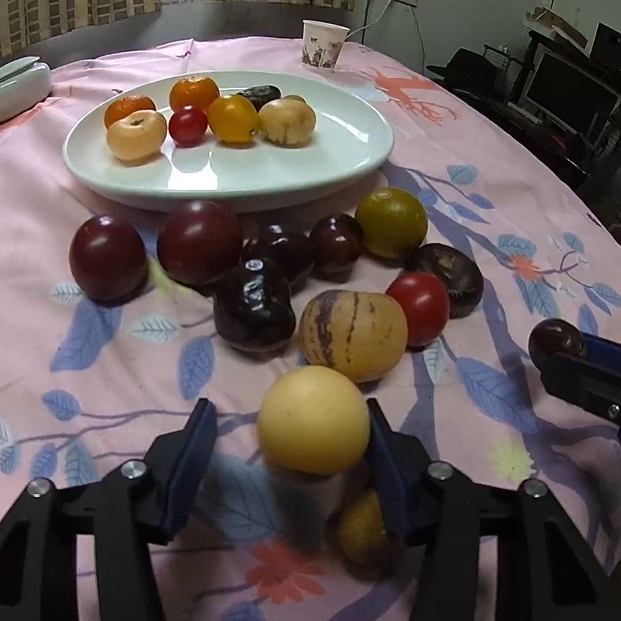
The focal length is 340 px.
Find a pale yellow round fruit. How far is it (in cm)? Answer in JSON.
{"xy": [314, 420], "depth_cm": 9.5}
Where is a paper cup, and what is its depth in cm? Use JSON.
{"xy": [324, 44], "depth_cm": 37.7}
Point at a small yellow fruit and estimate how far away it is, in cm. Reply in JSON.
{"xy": [362, 527], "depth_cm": 8.9}
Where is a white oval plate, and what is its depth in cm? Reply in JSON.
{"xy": [342, 151], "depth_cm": 24.1}
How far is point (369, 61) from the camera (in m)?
0.48
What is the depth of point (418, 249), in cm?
16.8
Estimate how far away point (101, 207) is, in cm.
18.6
